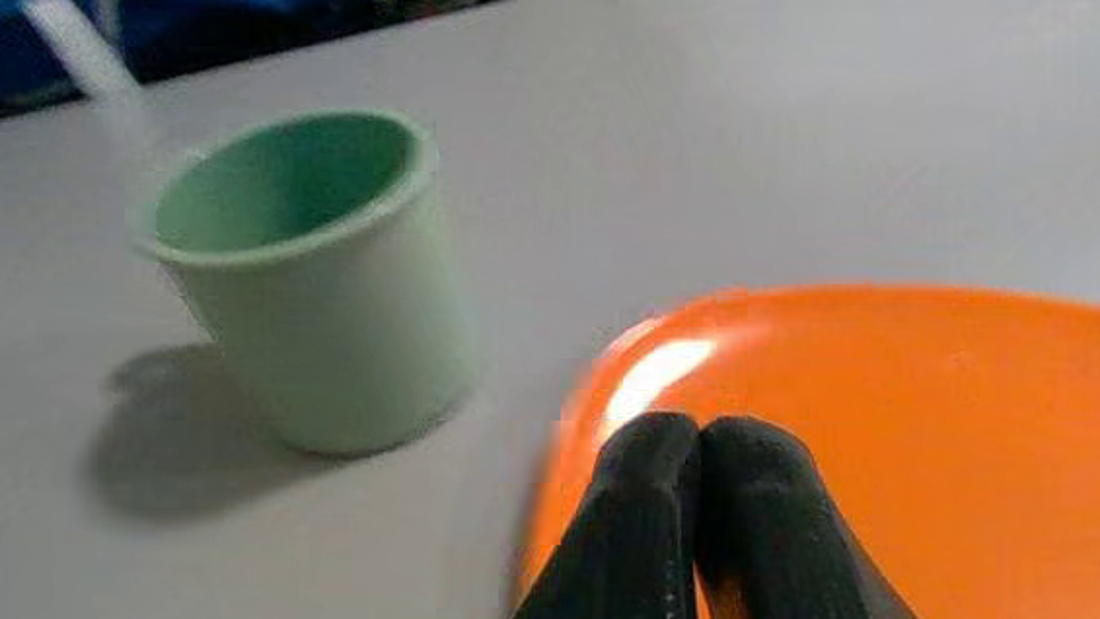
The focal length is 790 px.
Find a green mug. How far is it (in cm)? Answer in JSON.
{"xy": [300, 205], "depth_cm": 25.6}
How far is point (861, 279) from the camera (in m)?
0.282
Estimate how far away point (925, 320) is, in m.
0.256
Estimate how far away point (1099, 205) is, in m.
0.298
